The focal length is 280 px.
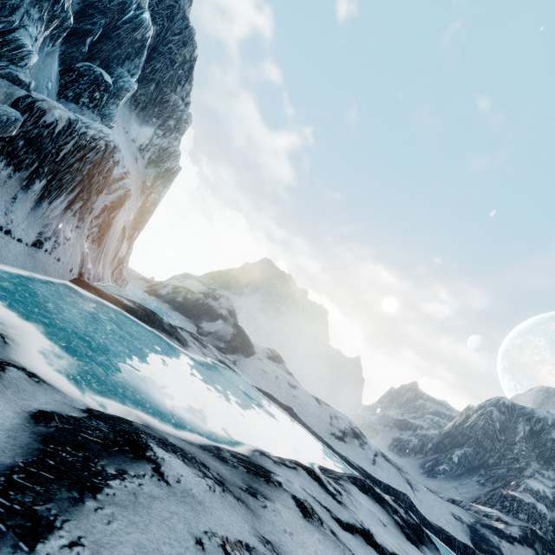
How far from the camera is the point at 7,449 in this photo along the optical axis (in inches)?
105

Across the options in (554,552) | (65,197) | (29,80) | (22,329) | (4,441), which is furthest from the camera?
(554,552)

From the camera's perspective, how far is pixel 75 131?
1032 cm

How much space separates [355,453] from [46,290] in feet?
91.7

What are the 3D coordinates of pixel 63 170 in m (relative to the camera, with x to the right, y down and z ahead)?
(-8.05, -4.03, 10.45)

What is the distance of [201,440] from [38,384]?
12.9ft

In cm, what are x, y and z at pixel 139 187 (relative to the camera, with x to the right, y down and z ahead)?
(-1089, -707, 2184)

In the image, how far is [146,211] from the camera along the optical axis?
24141 millimetres

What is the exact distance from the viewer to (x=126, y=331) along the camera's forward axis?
41.8 feet

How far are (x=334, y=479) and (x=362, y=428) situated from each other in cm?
4979

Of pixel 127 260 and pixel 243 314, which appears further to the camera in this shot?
pixel 243 314

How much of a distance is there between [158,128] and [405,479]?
39.4 meters

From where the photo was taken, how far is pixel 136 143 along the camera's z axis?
21547 mm

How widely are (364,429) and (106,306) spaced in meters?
55.5

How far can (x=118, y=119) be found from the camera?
18750mm

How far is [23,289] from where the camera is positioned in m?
8.48

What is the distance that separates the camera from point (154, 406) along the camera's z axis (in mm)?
7422

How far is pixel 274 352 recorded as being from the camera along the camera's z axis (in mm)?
39312

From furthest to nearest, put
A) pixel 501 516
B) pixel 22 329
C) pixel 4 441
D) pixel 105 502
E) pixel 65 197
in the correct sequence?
pixel 501 516, pixel 65 197, pixel 22 329, pixel 4 441, pixel 105 502

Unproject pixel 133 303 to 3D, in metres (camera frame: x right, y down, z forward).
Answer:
(-8.74, 1.61, 16.91)

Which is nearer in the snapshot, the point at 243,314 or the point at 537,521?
the point at 537,521

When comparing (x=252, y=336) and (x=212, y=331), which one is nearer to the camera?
(x=212, y=331)

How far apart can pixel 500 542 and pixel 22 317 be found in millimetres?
36302
